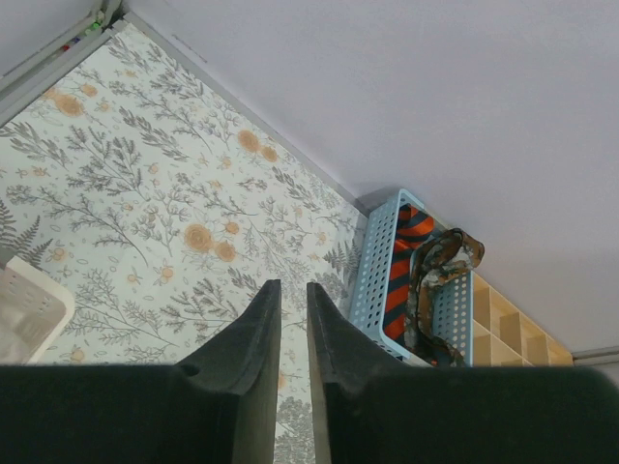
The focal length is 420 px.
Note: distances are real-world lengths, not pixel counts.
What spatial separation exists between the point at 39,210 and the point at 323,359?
17.90 inches

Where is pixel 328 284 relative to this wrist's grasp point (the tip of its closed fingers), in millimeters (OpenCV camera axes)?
(34, 62, 502)

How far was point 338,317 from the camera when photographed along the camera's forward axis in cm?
10.7

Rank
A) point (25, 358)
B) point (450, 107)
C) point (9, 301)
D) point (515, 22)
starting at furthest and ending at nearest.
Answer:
point (450, 107) > point (515, 22) > point (9, 301) > point (25, 358)

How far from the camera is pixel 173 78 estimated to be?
2.011 feet

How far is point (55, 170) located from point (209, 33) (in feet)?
1.027

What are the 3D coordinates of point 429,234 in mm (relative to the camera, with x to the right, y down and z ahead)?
(215, 5, 749)

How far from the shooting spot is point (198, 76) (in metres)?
0.646

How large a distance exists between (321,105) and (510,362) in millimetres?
614

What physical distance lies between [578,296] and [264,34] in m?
0.775

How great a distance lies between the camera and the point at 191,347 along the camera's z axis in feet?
1.567

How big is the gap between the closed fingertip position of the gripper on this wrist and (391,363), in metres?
0.073

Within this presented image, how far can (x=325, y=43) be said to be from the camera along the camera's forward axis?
0.586 metres

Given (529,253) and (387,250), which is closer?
(387,250)

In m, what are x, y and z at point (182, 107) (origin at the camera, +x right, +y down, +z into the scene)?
(-0.185, -0.181, 0.602)

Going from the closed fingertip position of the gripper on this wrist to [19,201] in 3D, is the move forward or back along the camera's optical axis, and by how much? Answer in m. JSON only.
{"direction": "forward", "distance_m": 0.273}

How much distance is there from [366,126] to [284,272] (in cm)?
26.9

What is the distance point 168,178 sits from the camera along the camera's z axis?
0.544 metres

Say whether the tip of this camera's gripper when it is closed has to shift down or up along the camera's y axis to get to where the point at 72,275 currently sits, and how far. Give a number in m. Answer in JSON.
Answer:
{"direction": "down", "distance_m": 0.026}

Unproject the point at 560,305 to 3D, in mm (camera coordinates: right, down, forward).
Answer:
(531, 157, 882)

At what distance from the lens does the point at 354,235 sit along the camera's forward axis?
736 mm

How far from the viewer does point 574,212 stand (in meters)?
0.688

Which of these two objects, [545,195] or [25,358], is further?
[545,195]

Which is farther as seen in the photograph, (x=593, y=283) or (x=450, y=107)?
(x=593, y=283)

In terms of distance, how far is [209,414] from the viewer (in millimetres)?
46

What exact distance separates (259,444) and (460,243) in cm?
70.9

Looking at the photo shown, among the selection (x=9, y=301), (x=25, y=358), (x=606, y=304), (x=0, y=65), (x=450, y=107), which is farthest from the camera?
(x=606, y=304)
